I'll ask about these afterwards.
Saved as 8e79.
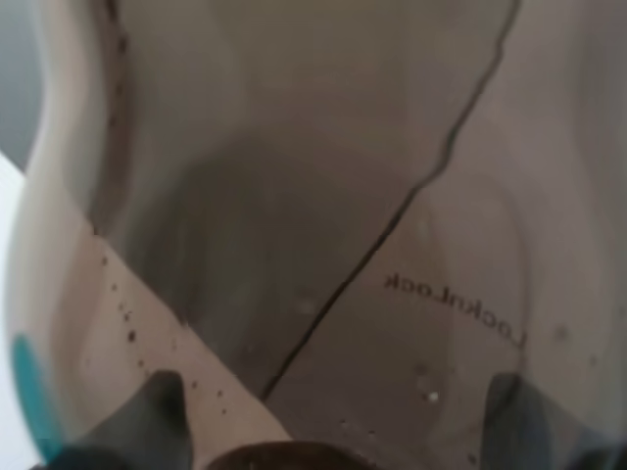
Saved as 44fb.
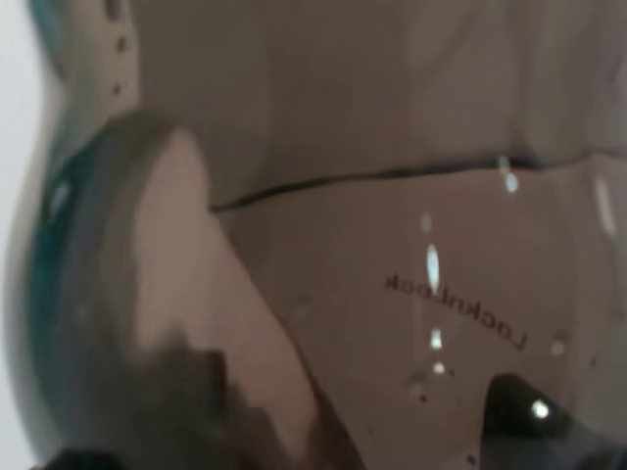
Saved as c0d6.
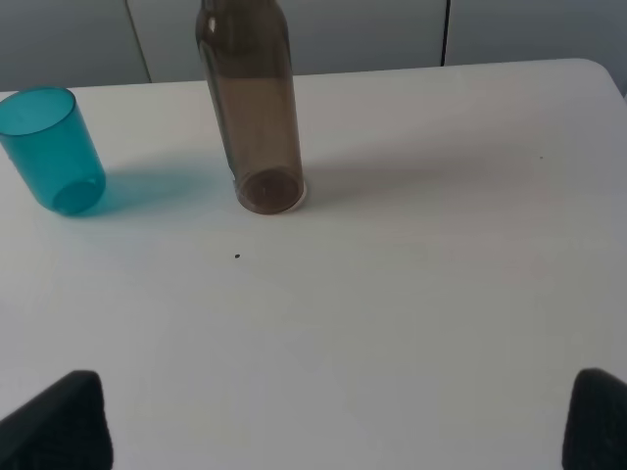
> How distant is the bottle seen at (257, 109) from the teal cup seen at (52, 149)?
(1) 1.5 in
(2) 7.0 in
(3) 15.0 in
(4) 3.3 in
(2)
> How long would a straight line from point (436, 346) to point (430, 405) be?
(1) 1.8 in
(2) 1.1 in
(1)
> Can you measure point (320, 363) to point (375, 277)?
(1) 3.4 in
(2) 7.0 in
(1)
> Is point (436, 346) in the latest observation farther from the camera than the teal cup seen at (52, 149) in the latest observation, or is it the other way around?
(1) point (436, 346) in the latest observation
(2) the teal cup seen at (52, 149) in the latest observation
(2)
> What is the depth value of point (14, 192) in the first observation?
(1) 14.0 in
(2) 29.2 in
(1)
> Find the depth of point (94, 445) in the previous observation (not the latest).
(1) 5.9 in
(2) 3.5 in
(2)
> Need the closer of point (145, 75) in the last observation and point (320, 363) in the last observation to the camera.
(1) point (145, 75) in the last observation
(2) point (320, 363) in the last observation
(2)
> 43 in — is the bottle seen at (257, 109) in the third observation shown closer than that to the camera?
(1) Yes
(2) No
(1)
